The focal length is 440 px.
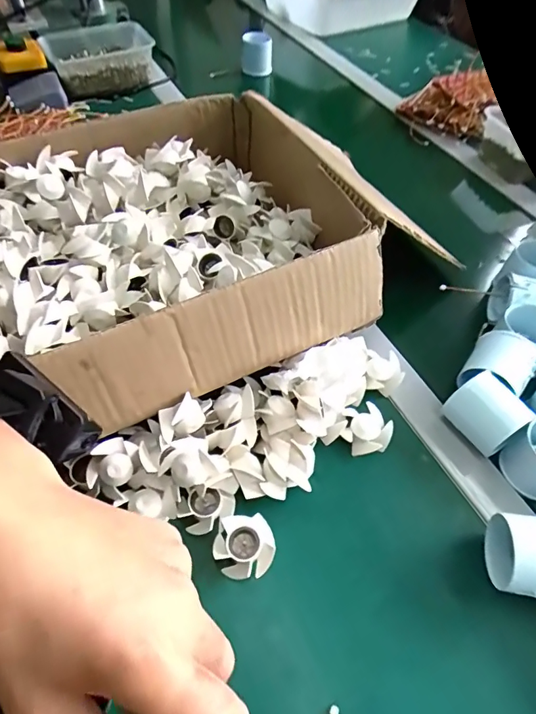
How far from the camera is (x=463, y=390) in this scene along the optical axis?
1.212 ft

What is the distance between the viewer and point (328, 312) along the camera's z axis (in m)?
0.37

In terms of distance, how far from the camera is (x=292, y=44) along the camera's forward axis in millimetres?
1031

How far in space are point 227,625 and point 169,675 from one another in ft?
0.51

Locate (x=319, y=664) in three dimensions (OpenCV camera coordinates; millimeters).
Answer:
(34, 200, 290)

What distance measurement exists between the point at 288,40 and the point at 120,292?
38.02 inches

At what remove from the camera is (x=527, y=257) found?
1.565 feet

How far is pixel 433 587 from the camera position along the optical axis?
0.32 meters

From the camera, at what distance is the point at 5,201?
1.409ft

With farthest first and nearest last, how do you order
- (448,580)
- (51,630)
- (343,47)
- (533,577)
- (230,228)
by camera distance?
(343,47), (230,228), (448,580), (533,577), (51,630)

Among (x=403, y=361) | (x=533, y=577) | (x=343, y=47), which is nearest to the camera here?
(x=533, y=577)

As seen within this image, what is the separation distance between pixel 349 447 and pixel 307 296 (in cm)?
13.5

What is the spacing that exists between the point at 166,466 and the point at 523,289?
1.250 ft

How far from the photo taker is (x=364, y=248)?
35.2cm

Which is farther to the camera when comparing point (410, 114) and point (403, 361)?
point (410, 114)

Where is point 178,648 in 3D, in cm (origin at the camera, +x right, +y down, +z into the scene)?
(-3.4, 11.2, 17.0)

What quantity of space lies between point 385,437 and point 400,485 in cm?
4.1

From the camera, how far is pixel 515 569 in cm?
29.2

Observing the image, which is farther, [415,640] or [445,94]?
[445,94]

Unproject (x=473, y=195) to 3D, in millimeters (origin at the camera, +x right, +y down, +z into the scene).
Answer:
(330, -259, 715)

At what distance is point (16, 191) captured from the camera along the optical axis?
1.440ft

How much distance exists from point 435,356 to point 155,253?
1.085 ft

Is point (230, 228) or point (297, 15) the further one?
point (297, 15)
